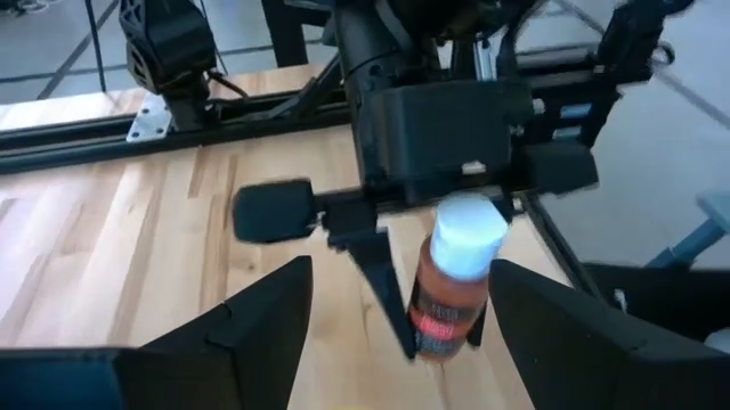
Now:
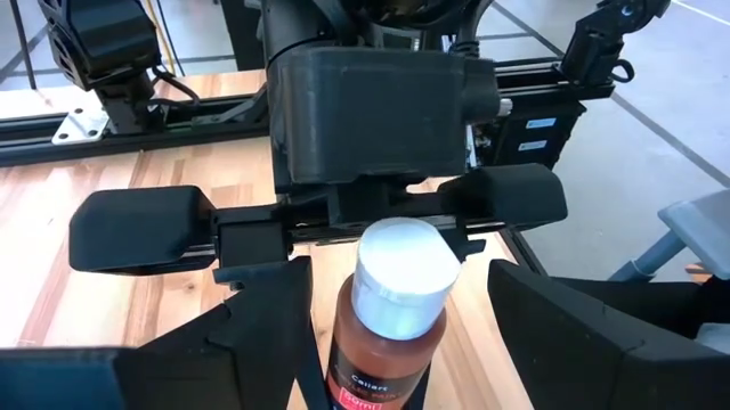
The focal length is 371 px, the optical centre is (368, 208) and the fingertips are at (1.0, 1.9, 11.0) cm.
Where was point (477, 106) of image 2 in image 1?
[516, 114]
